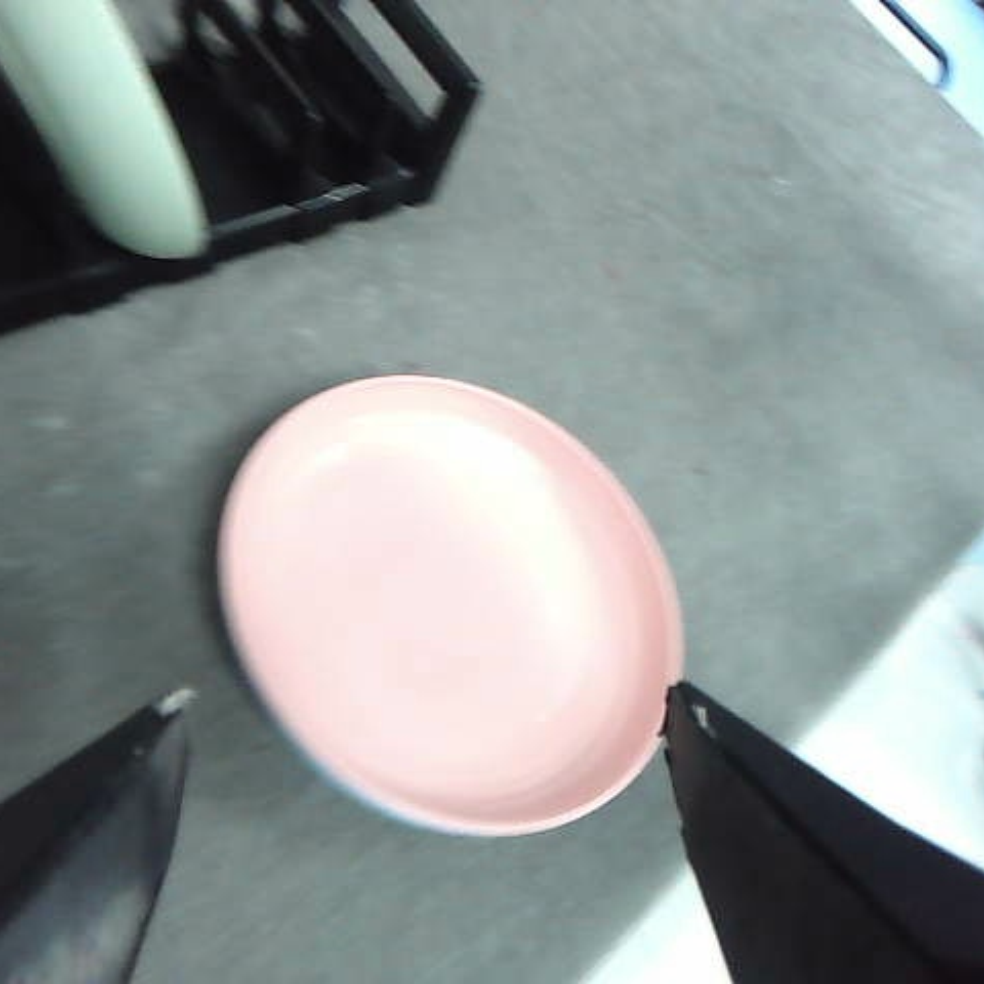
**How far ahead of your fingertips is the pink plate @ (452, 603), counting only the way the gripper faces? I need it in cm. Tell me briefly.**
Roughly 25.9 cm.

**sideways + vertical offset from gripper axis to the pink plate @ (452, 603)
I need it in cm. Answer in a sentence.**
It's 0.9 cm to the right and 11.7 cm down.

